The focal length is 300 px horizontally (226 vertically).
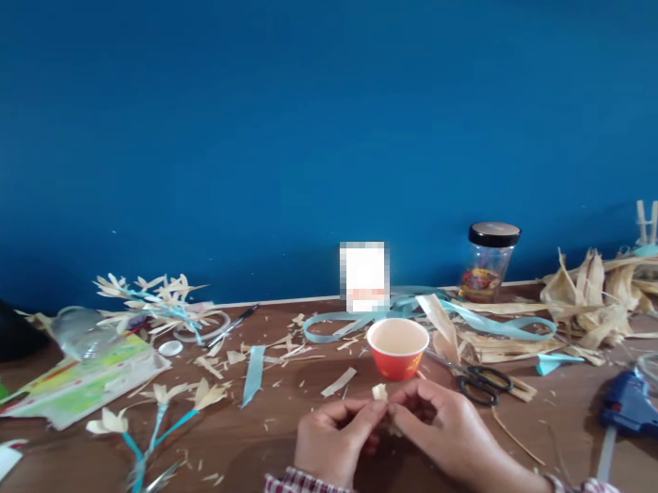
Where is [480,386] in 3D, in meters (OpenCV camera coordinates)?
(0.189, 0.231, 0.336)

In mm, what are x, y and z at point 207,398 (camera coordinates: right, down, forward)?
(-144, 243, 346)

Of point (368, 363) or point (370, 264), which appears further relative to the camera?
point (370, 264)

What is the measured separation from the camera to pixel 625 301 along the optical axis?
0.42 metres

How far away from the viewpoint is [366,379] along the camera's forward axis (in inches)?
14.43

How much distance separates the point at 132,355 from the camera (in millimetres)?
449

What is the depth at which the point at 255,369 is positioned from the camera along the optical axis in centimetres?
40.1

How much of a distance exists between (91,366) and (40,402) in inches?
2.72

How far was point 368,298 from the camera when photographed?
503 mm

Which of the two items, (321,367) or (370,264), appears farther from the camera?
(370,264)

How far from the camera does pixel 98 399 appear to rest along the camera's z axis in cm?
37.4

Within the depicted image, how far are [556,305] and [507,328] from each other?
110mm

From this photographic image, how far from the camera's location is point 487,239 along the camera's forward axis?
0.43 metres

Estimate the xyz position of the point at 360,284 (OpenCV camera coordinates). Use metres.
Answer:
(0.055, 0.086, 0.486)

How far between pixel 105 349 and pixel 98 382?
0.280 feet

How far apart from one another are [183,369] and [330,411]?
0.26 metres

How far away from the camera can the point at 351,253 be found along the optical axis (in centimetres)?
48.5

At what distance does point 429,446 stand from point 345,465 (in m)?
0.07

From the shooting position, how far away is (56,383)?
0.41 meters

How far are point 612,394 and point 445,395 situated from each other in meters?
0.22
